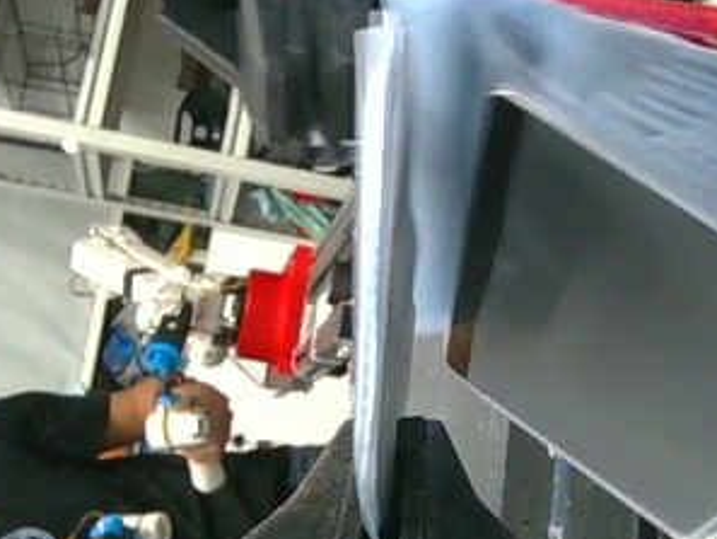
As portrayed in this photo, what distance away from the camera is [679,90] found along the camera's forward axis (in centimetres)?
9.7

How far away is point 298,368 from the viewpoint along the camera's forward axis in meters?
1.084

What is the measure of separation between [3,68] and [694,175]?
8.191 ft

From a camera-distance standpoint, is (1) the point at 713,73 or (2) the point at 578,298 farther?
(2) the point at 578,298

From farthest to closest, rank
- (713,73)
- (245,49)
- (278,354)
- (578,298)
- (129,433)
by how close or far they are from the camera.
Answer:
(129,433), (278,354), (245,49), (578,298), (713,73)

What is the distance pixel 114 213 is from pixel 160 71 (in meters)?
0.421

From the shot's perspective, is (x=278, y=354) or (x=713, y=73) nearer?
(x=713, y=73)

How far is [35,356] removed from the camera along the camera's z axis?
2556mm

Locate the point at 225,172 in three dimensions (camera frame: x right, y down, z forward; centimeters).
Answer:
(-29.2, -21.3, 215.6)

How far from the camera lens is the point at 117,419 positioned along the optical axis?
123.3 centimetres

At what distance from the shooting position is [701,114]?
0.097 m

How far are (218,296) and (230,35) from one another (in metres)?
0.966

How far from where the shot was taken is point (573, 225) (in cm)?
11.1

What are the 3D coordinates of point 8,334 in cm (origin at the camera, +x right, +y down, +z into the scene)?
(-91.2, 17.3, 255.1)

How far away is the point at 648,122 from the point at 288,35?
55mm

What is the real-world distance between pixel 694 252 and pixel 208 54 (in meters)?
0.110

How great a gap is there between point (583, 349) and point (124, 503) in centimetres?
111.3

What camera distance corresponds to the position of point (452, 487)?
0.107 metres

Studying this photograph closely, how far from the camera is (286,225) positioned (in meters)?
2.422

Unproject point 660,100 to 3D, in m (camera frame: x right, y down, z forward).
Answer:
(0.032, -0.018, 0.098)

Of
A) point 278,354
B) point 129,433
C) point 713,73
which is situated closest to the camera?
point 713,73

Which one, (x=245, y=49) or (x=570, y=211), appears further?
(x=245, y=49)

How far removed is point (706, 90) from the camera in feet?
0.316
